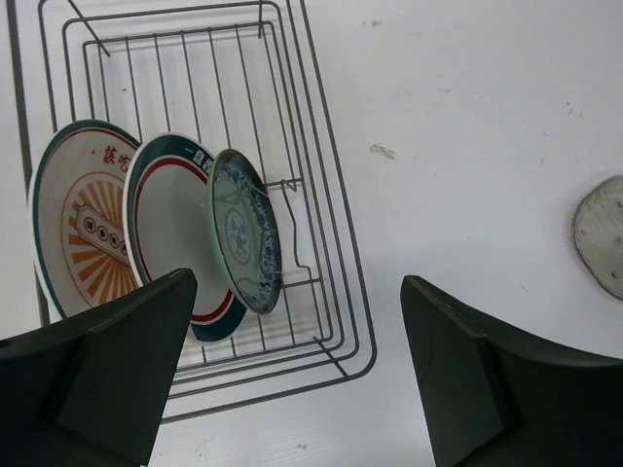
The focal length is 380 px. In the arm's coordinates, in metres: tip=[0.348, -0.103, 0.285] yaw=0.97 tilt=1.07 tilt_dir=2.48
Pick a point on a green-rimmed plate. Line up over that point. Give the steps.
Green-rimmed plate: at (165, 223)
Going straight down, the gripper lands at: (279, 296)
Error right in the picture ≈ -0.092 m
Error up in the picture ≈ 0.053 m
Picture right, in the arm's axes = (cos(yaw), sin(yaw)) = (cos(0.97), sin(0.97)) = (0.565, 0.825)
Picture up, in the arm's axes = (-sin(yaw), cos(yaw)) = (-0.825, 0.565)
Move = error right * picture right + error up * picture up = -0.092 * (0.565, 0.825) + 0.053 * (-0.825, 0.565) = (-0.096, -0.046) m
New position = tip + move = (0.348, -0.103) + (-0.096, -0.046) = (0.252, -0.149) m
Length of the move = sqrt((-0.096)^2 + (-0.046)^2) = 0.106 m
Already lined up (within 0.02 m)? 0.106 >= 0.02, so no
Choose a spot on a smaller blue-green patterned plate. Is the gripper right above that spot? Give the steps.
Smaller blue-green patterned plate: at (240, 216)
Going straight down, the gripper lands at: (279, 296)
Error right in the picture ≈ -0.038 m
Error up in the picture ≈ 0.072 m
Picture right, in the arm's axes = (cos(yaw), sin(yaw)) = (cos(0.97), sin(0.97)) = (0.565, 0.825)
Picture up, in the arm's axes = (-sin(yaw), cos(yaw)) = (-0.825, 0.565)
Move = error right * picture right + error up * picture up = -0.038 * (0.565, 0.825) + 0.072 * (-0.825, 0.565) = (-0.081, 0.009) m
New position = tip + move = (0.348, -0.103) + (-0.081, 0.009) = (0.267, -0.094) m
Length of the move = sqrt((-0.081)^2 + 0.009^2) = 0.081 m
Lined up (within 0.02 m)? 0.081 >= 0.02, so no
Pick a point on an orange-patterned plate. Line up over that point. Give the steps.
Orange-patterned plate: at (76, 184)
Going straight down, the gripper lands at: (279, 296)
Error right in the picture ≈ -0.151 m
Error up in the picture ≈ 0.075 m
Picture right, in the arm's axes = (cos(yaw), sin(yaw)) = (cos(0.97), sin(0.97)) = (0.565, 0.825)
Picture up, in the arm's axes = (-sin(yaw), cos(yaw)) = (-0.825, 0.565)
Move = error right * picture right + error up * picture up = -0.151 * (0.565, 0.825) + 0.075 * (-0.825, 0.565) = (-0.147, -0.082) m
New position = tip + move = (0.348, -0.103) + (-0.147, -0.082) = (0.201, -0.185) m
Length of the move = sqrt((-0.147)^2 + (-0.082)^2) = 0.168 m
Already lined up (within 0.02 m)? 0.168 >= 0.02, so no
